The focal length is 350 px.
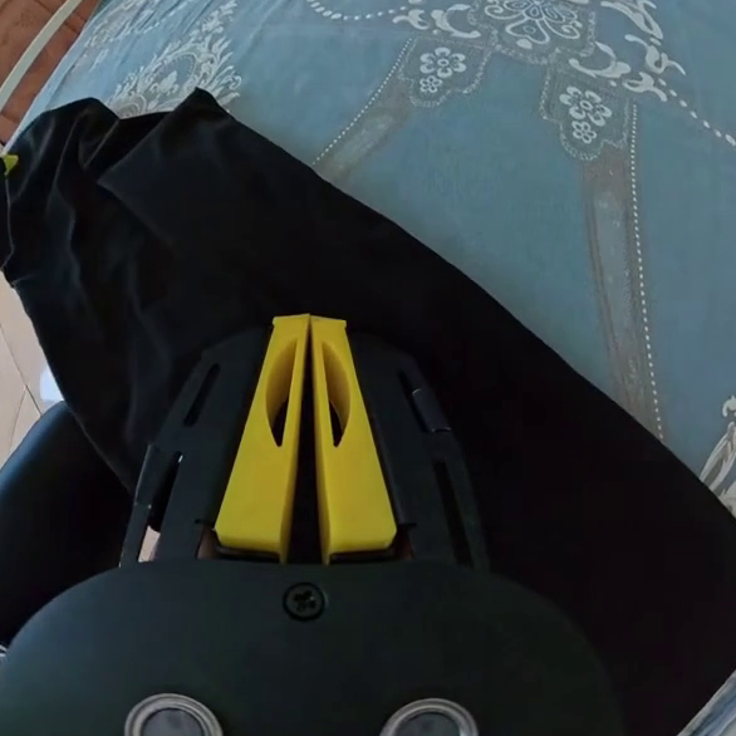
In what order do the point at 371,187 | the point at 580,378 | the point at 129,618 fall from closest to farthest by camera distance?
the point at 129,618, the point at 580,378, the point at 371,187

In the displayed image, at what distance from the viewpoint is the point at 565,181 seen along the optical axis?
168 millimetres

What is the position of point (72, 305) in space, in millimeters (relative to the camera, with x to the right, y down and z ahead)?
(-248, -49, 226)

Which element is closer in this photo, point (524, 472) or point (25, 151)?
point (524, 472)

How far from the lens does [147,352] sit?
0.21 m

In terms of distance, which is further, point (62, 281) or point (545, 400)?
point (62, 281)

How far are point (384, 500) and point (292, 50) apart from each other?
1.115ft

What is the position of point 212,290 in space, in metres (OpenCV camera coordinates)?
(-0.094, -0.047, 0.197)

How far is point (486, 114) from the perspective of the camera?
18.1 centimetres

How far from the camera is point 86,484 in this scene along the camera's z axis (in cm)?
23.9

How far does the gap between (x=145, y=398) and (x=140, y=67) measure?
1.430ft

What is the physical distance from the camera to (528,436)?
14.8 cm

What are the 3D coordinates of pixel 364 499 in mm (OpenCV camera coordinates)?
(0, 27, 70)

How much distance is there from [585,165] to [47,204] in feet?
1.57

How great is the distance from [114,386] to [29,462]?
5.99 inches

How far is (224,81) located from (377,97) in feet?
0.54

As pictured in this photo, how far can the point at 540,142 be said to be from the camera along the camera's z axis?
17.2cm

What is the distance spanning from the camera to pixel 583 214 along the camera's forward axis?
16.5 centimetres

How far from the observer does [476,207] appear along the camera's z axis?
0.18 meters

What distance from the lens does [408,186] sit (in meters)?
0.19

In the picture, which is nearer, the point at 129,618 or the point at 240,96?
the point at 129,618

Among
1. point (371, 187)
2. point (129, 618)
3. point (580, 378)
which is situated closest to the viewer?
point (129, 618)

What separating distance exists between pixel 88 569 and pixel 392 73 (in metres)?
0.47
